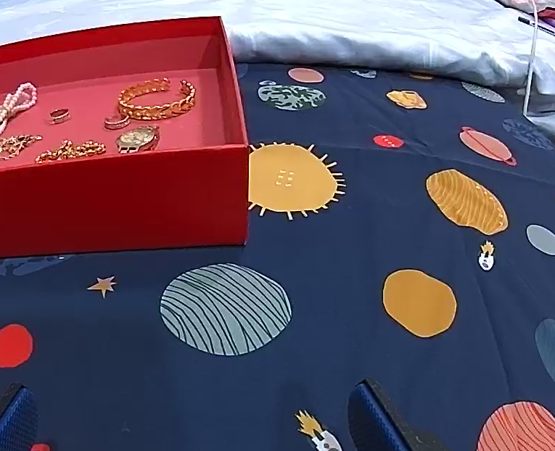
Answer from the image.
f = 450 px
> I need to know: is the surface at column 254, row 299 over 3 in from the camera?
Yes
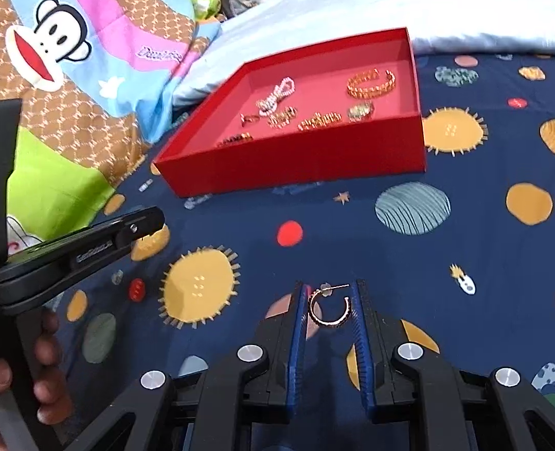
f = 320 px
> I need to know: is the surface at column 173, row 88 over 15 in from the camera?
Yes
